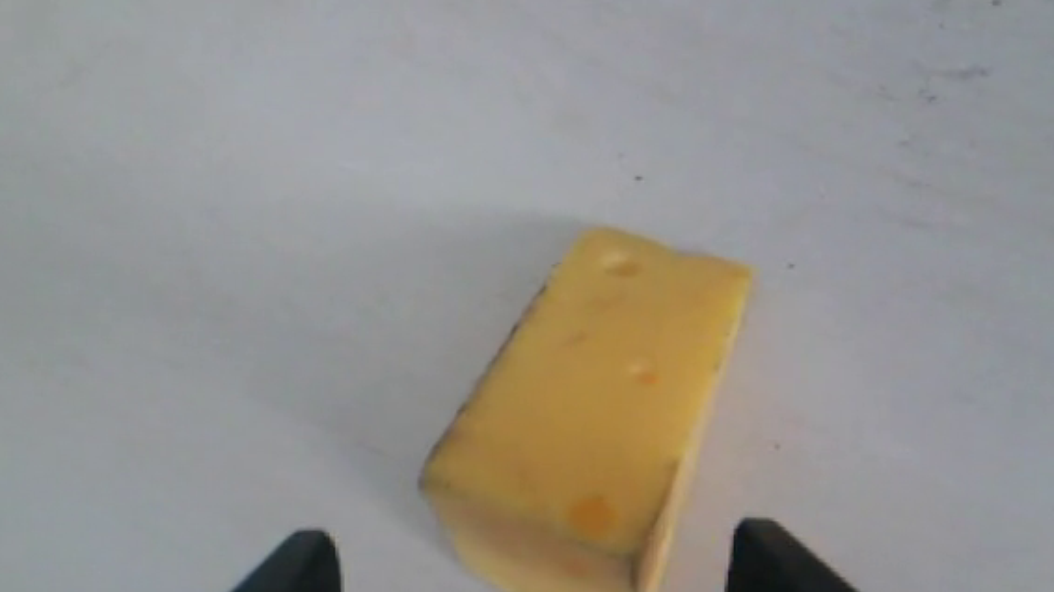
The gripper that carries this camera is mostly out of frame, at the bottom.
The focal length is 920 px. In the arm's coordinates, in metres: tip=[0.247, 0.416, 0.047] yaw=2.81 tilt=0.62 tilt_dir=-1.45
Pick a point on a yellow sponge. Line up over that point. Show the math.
Yellow sponge: pixel (589, 430)
Where the gripper would land: (552, 584)
Gap right in the picture: about 0.006 m
Gap up in the picture: about 0.021 m
Picture right, in the arm's axes = (cos(yaw), sin(yaw)) = (cos(2.81), sin(2.81)) = (-0.946, 0.326)
Picture up, in the arm's axes = (-sin(yaw), cos(yaw)) = (-0.326, -0.946)
Move = gap right * picture right + gap up * picture up = 0.006 * (-0.946, 0.326) + 0.021 * (-0.326, -0.946) = (-0.013, -0.018) m
New position = tip + move = (0.247, 0.416) + (-0.013, -0.018) = (0.234, 0.398) m
Length of the move = sqrt((-0.013)^2 + (-0.018)^2) = 0.022 m
Lined up already (within 0.02 m)? 0.022 >= 0.02, so no
